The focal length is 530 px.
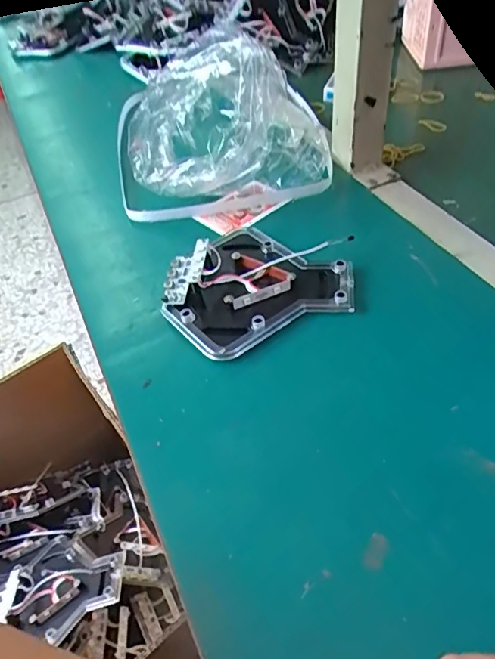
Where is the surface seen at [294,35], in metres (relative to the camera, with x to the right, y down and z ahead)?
(0.072, -0.453, 0.811)

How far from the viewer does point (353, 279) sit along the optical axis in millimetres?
428

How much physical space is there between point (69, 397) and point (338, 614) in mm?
595

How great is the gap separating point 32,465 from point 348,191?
59.7 cm

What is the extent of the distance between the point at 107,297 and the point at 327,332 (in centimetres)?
18.8

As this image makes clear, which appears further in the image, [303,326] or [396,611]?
[303,326]

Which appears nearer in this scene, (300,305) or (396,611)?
(396,611)

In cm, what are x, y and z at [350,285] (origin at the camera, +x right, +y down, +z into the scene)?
(8.3, -3.6, 42.2)

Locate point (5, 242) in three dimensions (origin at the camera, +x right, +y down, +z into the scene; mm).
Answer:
(-870, -312, 1893)

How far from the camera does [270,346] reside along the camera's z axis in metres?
0.39

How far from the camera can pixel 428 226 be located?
1.572 ft

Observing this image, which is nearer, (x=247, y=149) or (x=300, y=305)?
(x=300, y=305)

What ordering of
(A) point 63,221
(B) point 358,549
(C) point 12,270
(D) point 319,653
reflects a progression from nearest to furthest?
1. (D) point 319,653
2. (B) point 358,549
3. (A) point 63,221
4. (C) point 12,270

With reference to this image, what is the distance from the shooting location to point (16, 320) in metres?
1.61

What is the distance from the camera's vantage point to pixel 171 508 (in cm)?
31.7

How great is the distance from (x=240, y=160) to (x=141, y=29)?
569 mm

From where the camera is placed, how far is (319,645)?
0.845 ft

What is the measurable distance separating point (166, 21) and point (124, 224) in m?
0.48

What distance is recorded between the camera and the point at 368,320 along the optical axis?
0.40 m

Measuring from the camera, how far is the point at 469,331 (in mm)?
385

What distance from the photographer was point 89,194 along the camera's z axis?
1.952 feet

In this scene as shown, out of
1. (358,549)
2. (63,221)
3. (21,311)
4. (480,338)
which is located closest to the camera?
(358,549)

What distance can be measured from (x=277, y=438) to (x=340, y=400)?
0.168ft
